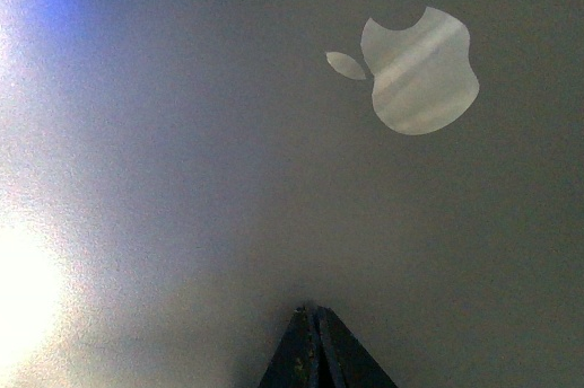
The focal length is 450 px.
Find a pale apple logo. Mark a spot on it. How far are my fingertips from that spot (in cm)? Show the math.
Where the fingertips would meet: pixel (300, 323), depth: about 10.0 cm
Pale apple logo: pixel (426, 86), depth: about 10.8 cm
Ahead = object depth - fingertip depth = 10.8 - 10.0 = 0.8 cm
Right of the fingertips: about 3.1 cm
Down from the fingertips: about -5.5 cm
Distance = sqrt(ahead^2 + right^2 + down^2) = sqrt(0.8^2 + 3.1^2 + (-5.5)^2) = 6.4 cm
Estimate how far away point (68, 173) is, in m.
0.098
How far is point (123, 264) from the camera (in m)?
0.099
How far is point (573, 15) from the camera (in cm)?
11.1
